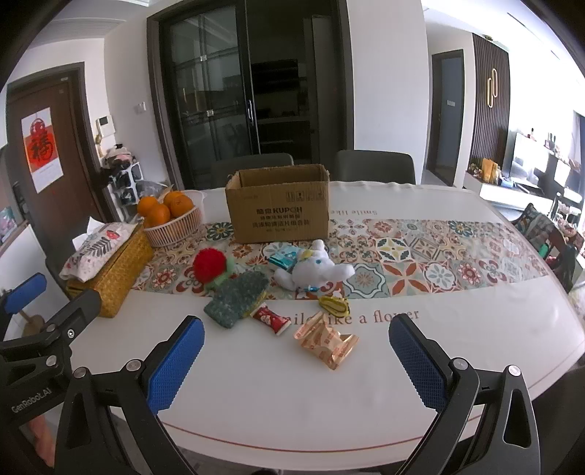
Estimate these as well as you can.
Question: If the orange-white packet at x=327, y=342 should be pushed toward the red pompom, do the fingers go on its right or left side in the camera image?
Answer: right

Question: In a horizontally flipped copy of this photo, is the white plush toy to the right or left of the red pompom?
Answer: left

